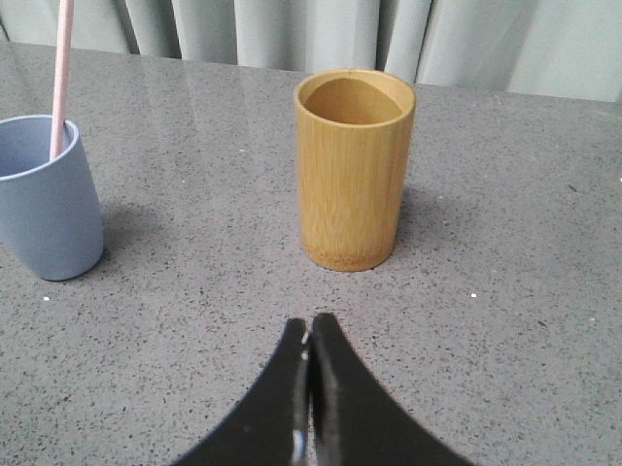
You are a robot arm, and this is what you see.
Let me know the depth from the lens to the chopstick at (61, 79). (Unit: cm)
About 31.1 cm from the camera.
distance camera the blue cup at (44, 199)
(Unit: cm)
Around 30.1 cm.
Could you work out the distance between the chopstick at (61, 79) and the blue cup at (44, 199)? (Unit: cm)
About 7.9 cm.
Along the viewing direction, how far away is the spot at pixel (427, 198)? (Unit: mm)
431 mm or so.
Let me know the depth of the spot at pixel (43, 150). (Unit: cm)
34.7 cm, roughly.
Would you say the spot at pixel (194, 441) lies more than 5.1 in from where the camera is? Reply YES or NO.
YES
